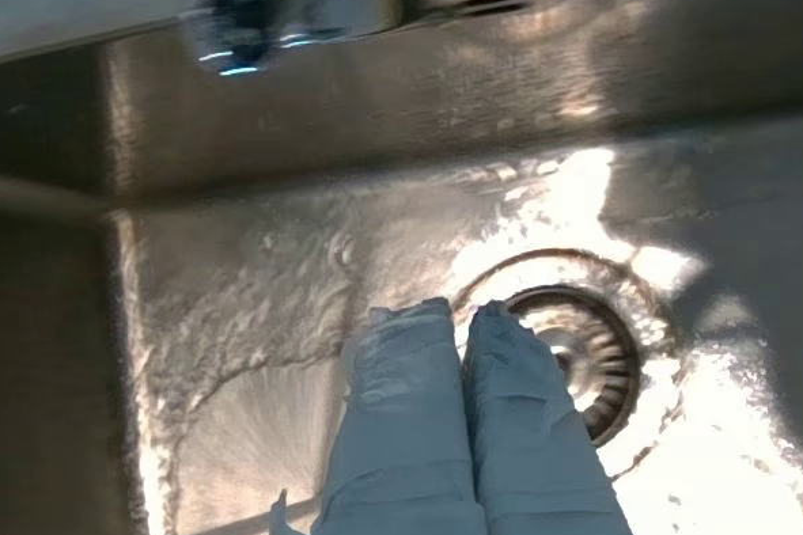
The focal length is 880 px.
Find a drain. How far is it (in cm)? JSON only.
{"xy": [575, 322], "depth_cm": 43.2}
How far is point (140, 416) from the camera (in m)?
0.503
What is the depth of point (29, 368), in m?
0.436
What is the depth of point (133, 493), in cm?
50.6
